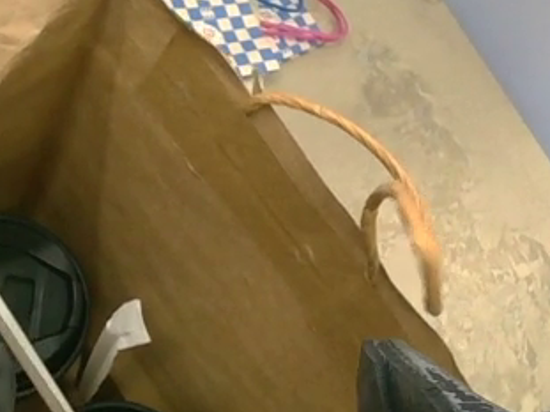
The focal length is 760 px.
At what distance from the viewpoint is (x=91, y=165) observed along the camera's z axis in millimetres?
342

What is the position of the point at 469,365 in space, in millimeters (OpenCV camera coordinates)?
(152, 125, 602)

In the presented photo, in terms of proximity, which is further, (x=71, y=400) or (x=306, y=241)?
(x=71, y=400)

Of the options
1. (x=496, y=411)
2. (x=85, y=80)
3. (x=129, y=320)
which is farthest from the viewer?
(x=129, y=320)

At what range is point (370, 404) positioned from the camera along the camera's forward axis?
0.480 feet

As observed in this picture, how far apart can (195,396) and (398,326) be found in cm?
13.5

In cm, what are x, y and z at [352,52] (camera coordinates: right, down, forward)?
(7.1, -14.2, 71.4)

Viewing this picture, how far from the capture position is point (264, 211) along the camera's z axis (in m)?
0.283

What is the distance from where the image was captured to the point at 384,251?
2.031 feet

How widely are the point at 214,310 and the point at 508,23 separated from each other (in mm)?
616

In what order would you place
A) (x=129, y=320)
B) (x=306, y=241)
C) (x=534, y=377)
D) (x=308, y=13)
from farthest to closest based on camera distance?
(x=308, y=13), (x=534, y=377), (x=129, y=320), (x=306, y=241)

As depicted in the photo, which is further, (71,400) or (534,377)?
(534,377)

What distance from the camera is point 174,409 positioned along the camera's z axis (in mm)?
370

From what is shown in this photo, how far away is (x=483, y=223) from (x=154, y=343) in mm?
407

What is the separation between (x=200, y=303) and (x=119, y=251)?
2.12 inches

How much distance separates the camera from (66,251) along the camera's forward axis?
1.167 feet

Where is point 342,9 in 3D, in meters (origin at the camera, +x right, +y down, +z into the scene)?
(0.062, -0.185, 0.732)

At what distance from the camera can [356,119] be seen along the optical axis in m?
0.676

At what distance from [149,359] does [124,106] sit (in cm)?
13.3

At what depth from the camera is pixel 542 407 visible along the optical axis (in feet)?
2.011

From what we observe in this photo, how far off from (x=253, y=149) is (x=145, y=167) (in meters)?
0.064

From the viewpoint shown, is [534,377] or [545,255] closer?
[534,377]

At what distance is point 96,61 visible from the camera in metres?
0.305
